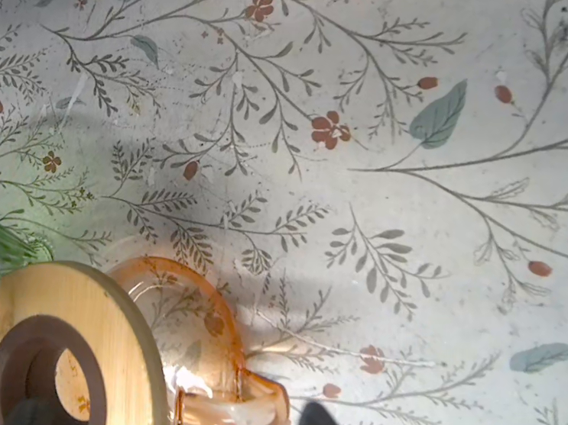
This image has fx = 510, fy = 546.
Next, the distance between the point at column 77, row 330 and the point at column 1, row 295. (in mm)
42 millimeters
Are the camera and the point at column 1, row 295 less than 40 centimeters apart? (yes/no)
Yes
